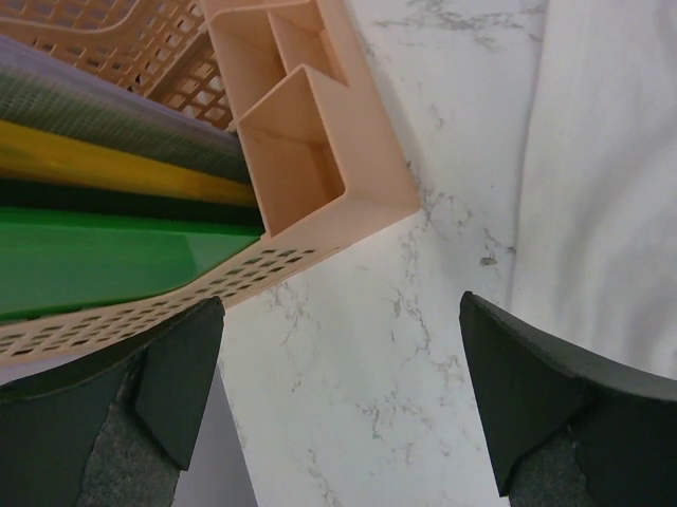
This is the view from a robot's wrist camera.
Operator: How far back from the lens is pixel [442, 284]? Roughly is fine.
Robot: 28 cm.
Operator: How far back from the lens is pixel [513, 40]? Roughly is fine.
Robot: 25 cm.
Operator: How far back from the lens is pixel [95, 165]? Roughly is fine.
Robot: 19 cm.
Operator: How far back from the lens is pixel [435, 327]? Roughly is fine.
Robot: 28 cm.
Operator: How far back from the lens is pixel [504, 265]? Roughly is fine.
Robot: 25 cm.
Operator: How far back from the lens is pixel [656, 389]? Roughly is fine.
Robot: 7 cm.
